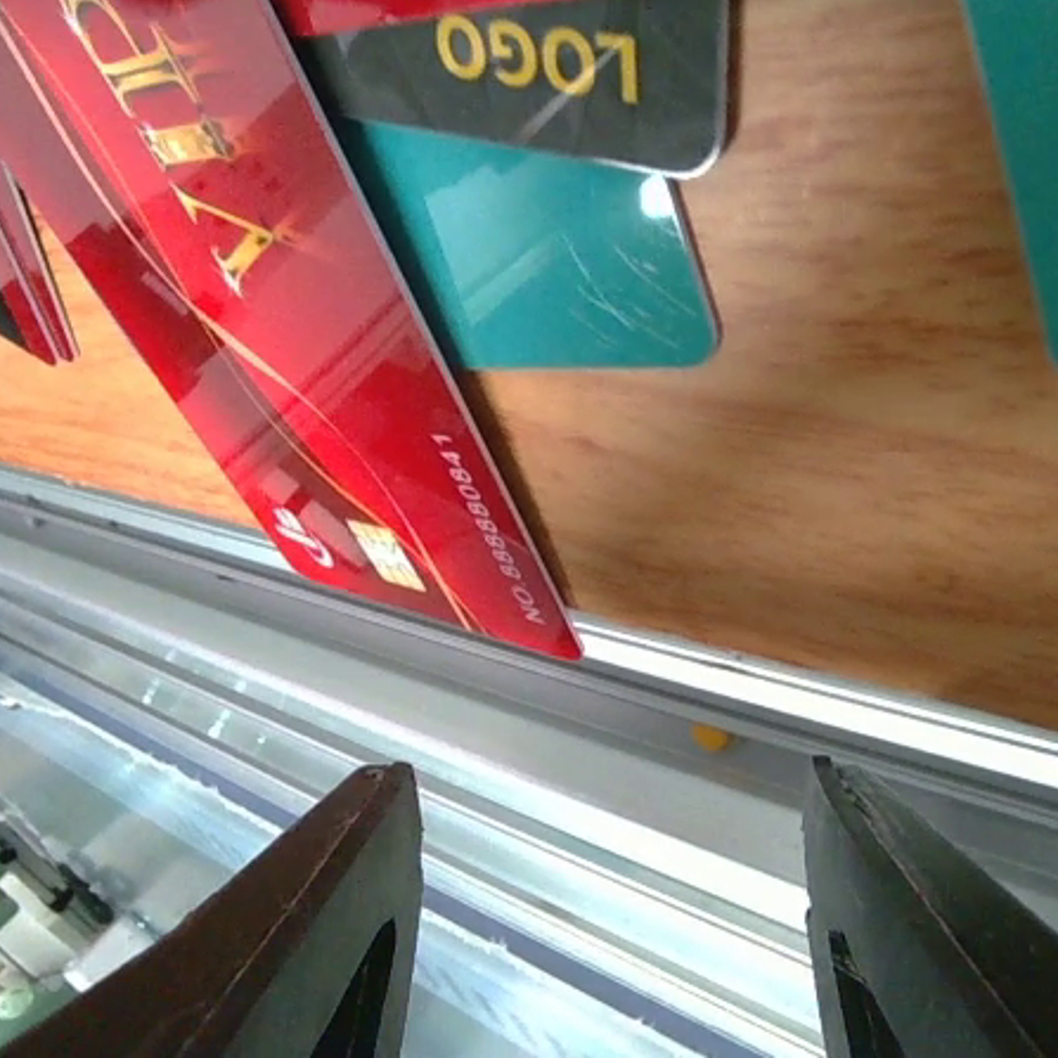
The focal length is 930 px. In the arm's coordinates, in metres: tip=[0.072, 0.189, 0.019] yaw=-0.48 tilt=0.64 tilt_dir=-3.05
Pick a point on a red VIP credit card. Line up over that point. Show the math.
Red VIP credit card: pixel (110, 62)
Spot straight below the gripper: (676, 717)
Offset right in the image ≈ -0.057 m
Offset up in the image ≈ 0.062 m
Image right, in the arm's axes = (cos(yaw), sin(yaw)) = (cos(-0.48), sin(-0.48)) = (0.887, -0.462)
Image up, in the arm's axes = (-sin(yaw), cos(yaw)) = (0.462, 0.887)
Move = offset right × image right + offset up × image up = -0.057 × (0.887, -0.462) + 0.062 × (0.462, 0.887) = (-0.022, 0.081) m
Target = tip + move = (0.072, 0.189) + (-0.022, 0.081) = (0.050, 0.270) m
Distance to move = √((-0.022)² + 0.081²) = 0.084 m
Lined up before the move (within 0.02 m)? 0.084 ≥ 0.02, so no
